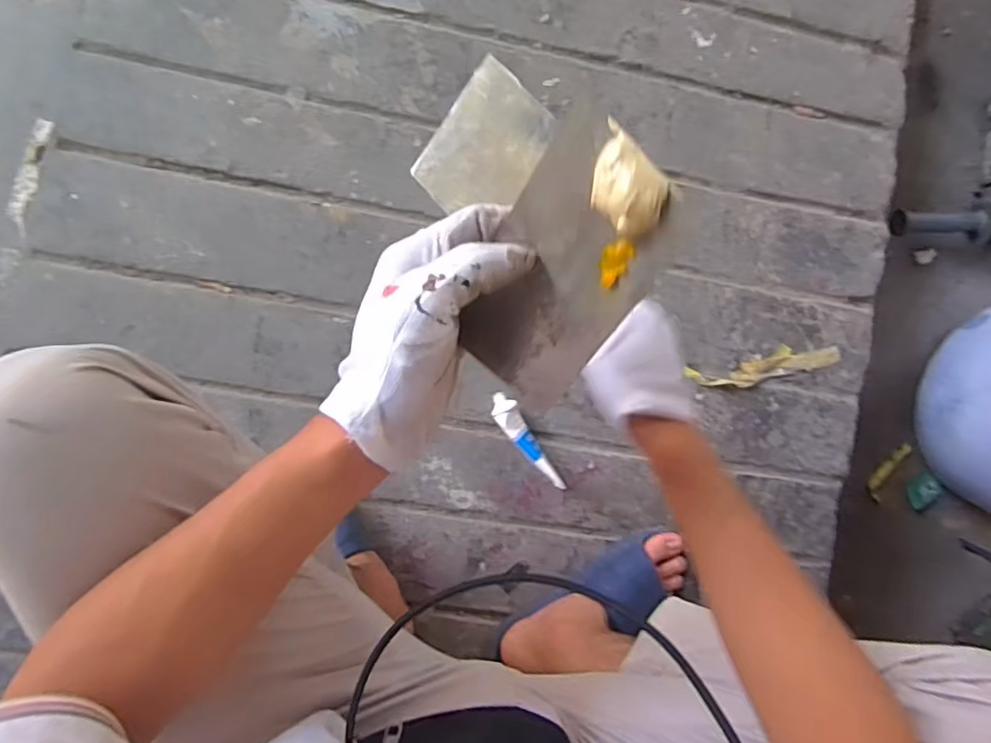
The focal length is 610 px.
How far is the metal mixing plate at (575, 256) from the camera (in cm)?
29.3
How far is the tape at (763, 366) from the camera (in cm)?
80.3
